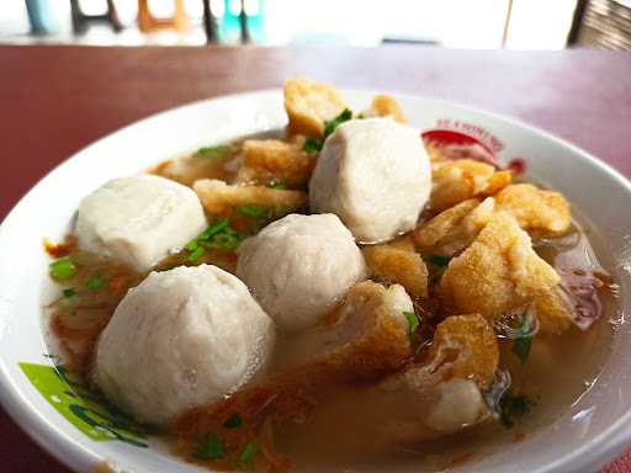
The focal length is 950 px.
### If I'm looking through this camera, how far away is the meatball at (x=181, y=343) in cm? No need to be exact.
20

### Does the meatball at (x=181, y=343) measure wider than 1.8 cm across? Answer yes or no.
yes

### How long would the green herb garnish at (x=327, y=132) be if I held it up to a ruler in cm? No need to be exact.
2

